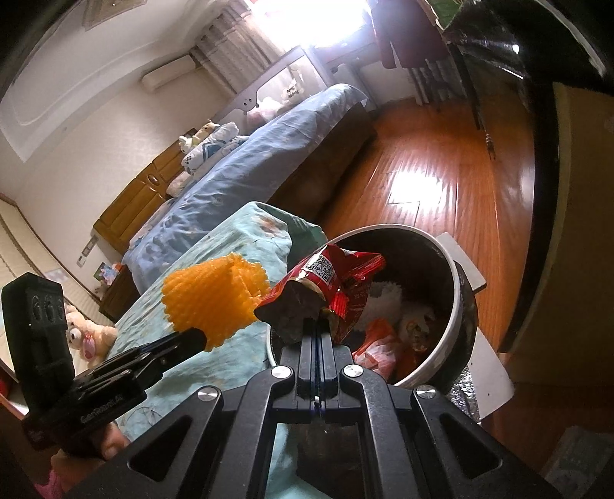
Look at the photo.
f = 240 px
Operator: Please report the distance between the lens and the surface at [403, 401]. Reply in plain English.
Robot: 0.2ft or so.
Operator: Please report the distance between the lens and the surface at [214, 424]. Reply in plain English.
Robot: 0.2ft or so.
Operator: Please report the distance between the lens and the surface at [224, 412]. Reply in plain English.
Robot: 0.2ft or so.
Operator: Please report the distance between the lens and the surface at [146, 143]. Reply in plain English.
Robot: 6.8ft or so.
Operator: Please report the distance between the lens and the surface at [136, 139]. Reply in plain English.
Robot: 6.5ft or so.
